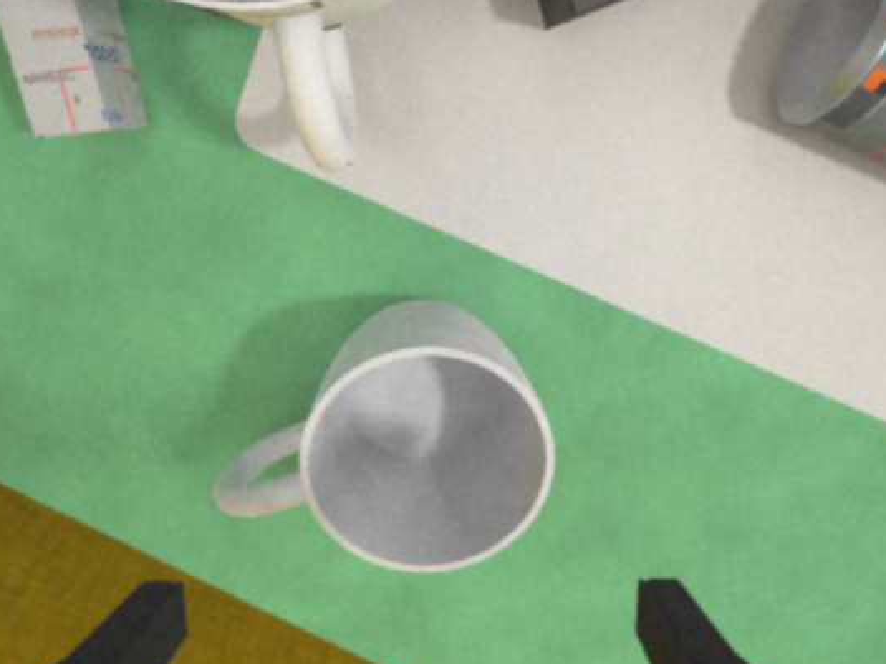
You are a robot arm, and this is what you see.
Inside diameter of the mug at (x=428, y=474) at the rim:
72 mm
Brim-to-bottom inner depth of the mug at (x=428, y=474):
64 mm
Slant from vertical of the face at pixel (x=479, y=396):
90°
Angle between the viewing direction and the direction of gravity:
18°
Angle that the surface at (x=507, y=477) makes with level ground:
87°
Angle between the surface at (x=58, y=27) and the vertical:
90°
